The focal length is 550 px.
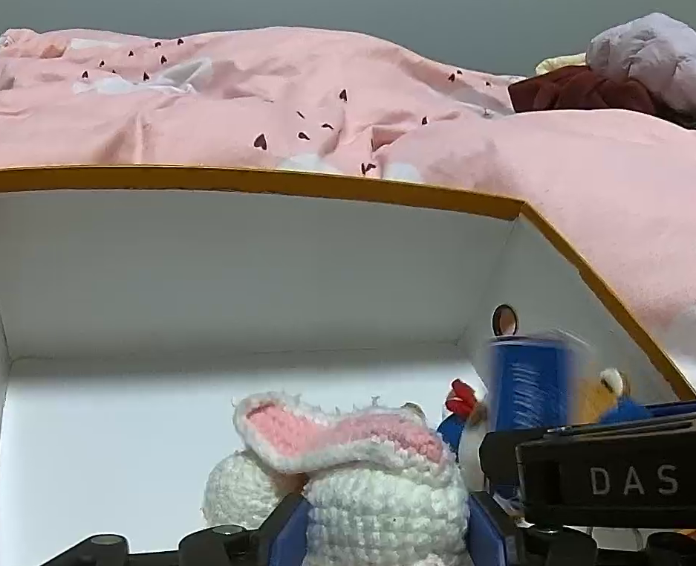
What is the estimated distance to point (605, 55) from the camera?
67.9 cm

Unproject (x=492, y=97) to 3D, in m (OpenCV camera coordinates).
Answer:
(0.209, -0.285, 0.786)

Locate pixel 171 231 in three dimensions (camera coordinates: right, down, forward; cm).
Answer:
(-8.5, -2.7, 25.9)

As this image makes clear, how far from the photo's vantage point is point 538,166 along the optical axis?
37.9 centimetres

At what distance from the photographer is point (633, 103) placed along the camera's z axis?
59.2 centimetres

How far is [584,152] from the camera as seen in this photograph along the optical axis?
1.270 ft

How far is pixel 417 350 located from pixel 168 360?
0.515 feet

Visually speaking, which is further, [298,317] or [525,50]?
[525,50]

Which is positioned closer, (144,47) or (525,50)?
(144,47)

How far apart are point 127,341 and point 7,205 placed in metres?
0.104

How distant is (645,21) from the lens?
2.001 feet

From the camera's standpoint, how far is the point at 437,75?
0.772 meters

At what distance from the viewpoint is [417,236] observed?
0.305 metres

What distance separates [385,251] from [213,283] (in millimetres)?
94

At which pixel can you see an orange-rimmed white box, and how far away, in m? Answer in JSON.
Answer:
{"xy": [241, 179], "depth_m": 0.255}

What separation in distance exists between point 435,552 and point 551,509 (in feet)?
0.097

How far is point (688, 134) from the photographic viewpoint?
432 mm

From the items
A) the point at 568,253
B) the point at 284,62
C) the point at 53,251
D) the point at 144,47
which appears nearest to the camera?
the point at 53,251
